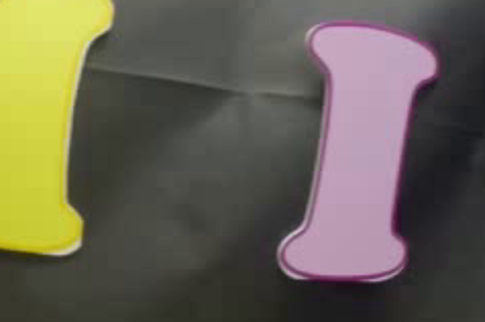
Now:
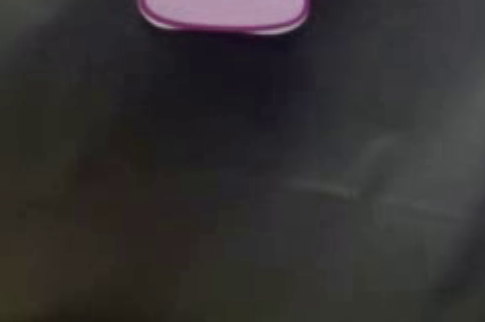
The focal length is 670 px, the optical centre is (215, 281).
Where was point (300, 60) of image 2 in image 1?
[389, 294]
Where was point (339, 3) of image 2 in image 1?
[425, 248]
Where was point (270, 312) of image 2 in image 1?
out of view
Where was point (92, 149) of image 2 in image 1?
out of view
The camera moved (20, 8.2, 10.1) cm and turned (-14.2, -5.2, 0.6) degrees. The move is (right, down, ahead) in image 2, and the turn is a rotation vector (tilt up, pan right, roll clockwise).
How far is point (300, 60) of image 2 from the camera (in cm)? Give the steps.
Match in image 1: (389, 294)
Lens distortion: too large to triangulate
Depth ≈ 67.5 cm
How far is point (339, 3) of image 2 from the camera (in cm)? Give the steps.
Match in image 1: (425, 248)
Lens distortion: too large to triangulate
Depth ≈ 65.1 cm
